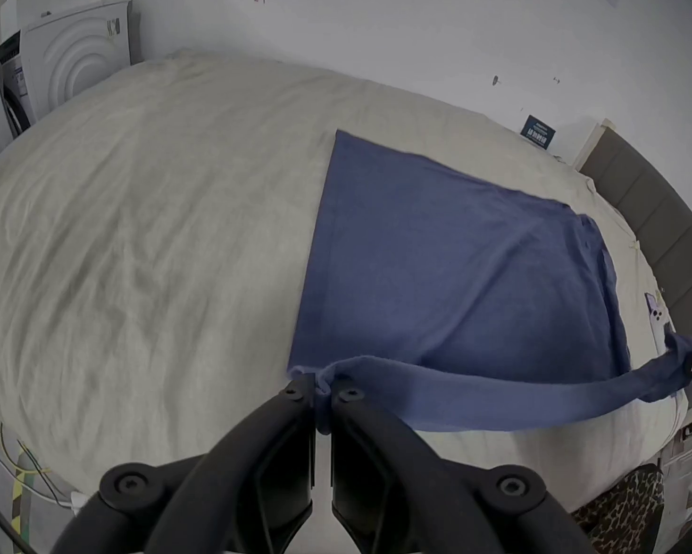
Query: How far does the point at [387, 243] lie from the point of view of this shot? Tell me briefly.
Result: The depth of the point at [387, 243] is 0.296 metres.
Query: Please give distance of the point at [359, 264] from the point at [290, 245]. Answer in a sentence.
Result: The vector from the point at [359, 264] to the point at [290, 245] has a length of 0.072 metres.
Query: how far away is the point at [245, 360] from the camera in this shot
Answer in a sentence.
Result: In this image, the depth of the point at [245, 360] is roughly 0.192 metres.
